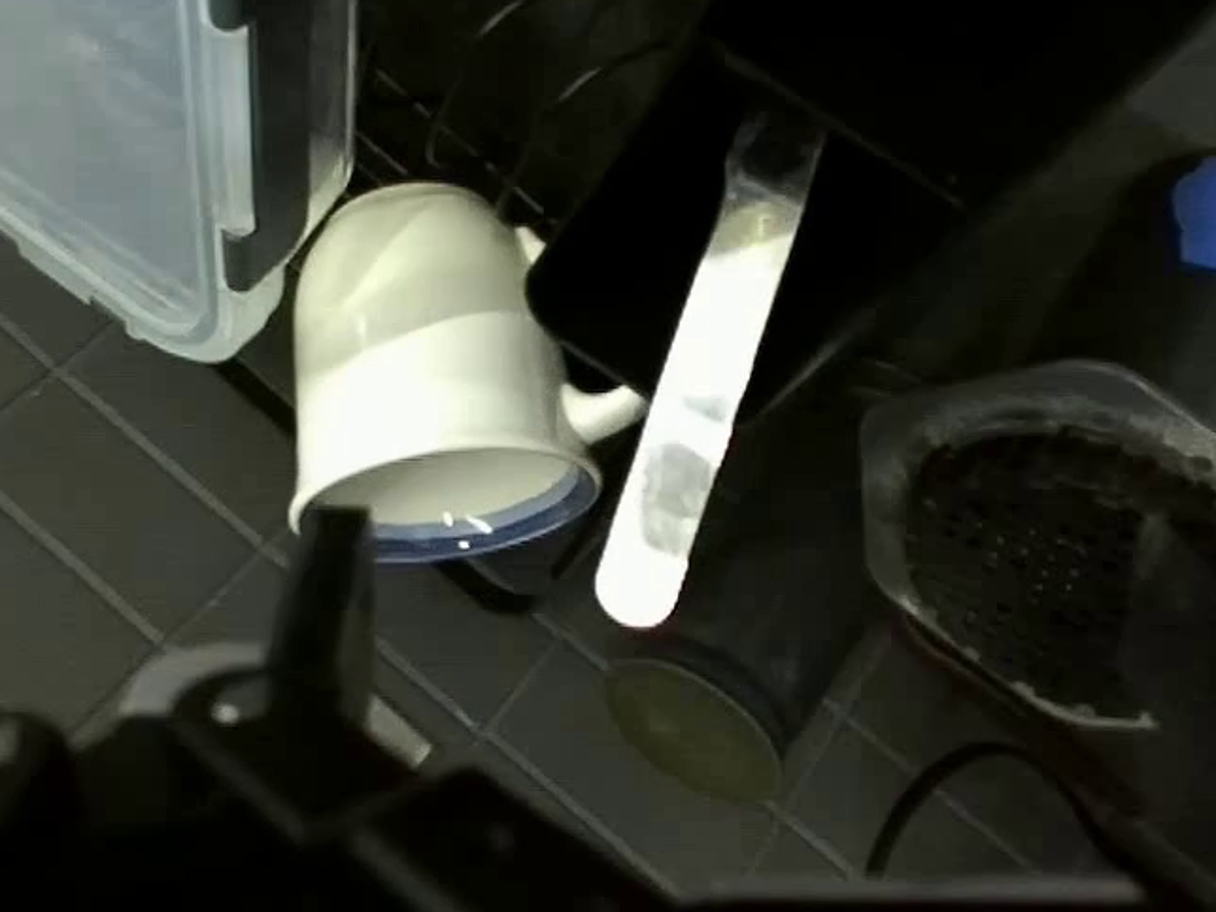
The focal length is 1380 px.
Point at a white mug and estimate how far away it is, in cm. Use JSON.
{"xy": [452, 429], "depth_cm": 37.2}
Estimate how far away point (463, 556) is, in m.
0.439
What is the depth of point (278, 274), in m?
0.360
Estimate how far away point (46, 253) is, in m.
0.401
